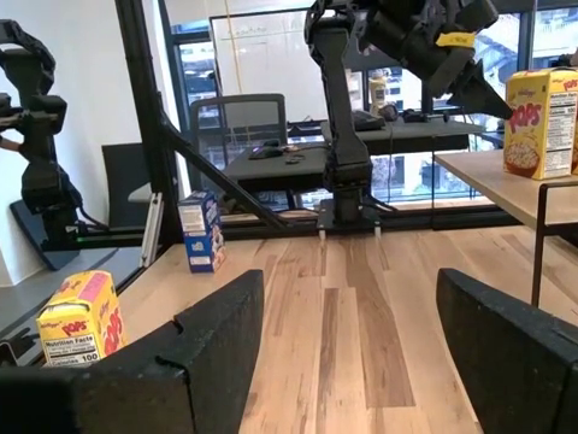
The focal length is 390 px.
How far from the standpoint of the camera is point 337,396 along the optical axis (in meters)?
0.36

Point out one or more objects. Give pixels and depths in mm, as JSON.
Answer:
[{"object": "shelf", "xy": [499, 171], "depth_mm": 521}, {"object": "desk", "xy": [347, 315], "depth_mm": 491}]

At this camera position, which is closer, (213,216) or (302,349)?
(302,349)

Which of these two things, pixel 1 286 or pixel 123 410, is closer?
pixel 123 410

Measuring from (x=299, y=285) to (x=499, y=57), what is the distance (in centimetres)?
360.0

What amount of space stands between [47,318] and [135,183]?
3.54m

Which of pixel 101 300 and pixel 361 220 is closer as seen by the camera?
pixel 101 300

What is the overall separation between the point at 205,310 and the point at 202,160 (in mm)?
717

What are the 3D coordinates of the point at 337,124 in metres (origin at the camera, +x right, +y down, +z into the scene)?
(0.092, -0.171, 0.723)

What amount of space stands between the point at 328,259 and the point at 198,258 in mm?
217

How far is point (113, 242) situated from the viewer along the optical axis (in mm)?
859

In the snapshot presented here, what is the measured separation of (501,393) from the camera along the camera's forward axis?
0.07m

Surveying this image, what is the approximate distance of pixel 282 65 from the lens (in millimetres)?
3226

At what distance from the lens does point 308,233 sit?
2.594 feet

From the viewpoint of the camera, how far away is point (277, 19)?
3104 mm

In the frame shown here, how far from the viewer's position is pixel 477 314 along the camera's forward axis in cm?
8.0

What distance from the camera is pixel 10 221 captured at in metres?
2.93

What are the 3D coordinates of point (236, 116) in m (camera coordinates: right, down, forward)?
(-0.255, -0.497, 1.957)
